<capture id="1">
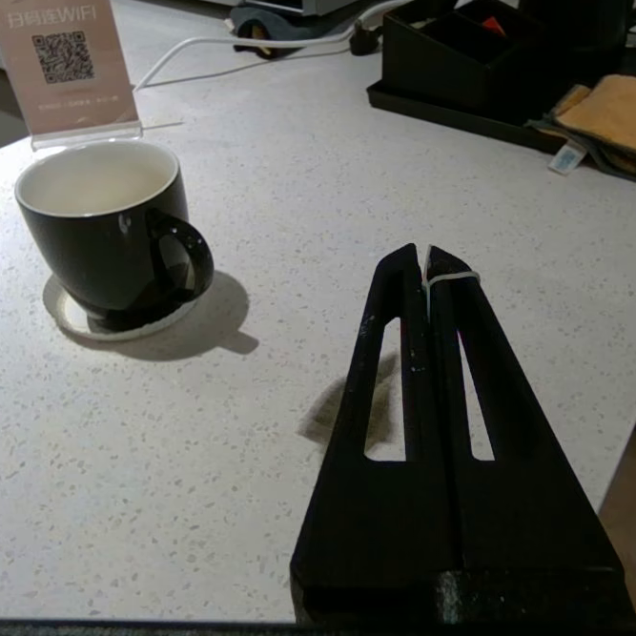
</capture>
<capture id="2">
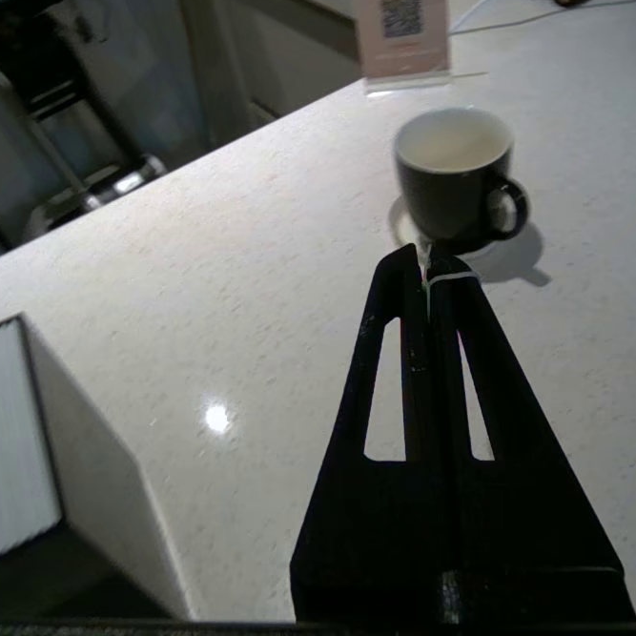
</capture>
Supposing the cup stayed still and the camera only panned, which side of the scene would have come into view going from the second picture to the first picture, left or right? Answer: Right
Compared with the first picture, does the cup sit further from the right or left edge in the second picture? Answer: Left
